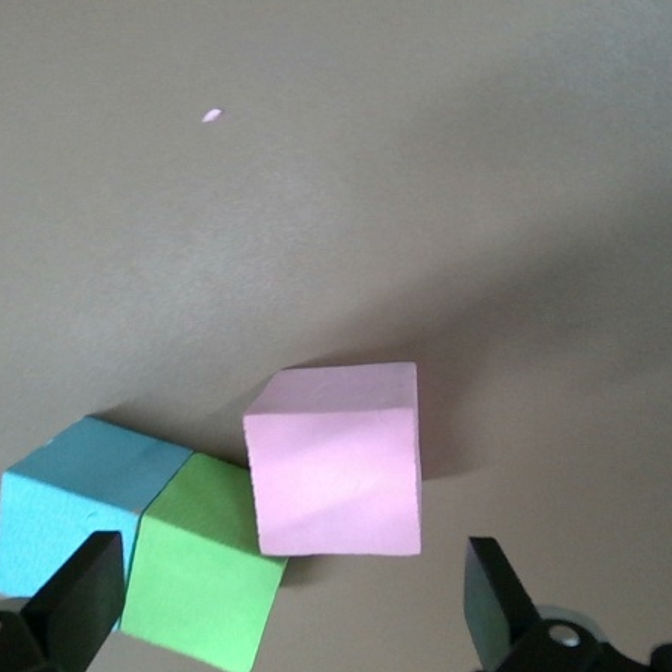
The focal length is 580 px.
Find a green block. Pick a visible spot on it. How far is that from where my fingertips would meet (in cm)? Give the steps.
Where the fingertips would meet: at (295, 566), depth ≈ 16.4 cm
Green block: at (200, 564), depth ≈ 23.4 cm
Forward = object depth - fingertip depth = 23.4 - 16.4 = 7.0 cm
Right of the fingertips ≈ -4.3 cm
Down from the fingertips ≈ 2.6 cm
Distance = sqrt(forward^2 + right^2 + down^2) = sqrt(7.0^2 + (-4.3)^2 + 2.6^2) = 8.6 cm
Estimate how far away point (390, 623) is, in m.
0.299
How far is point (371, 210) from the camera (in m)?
0.249
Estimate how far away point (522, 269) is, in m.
0.248
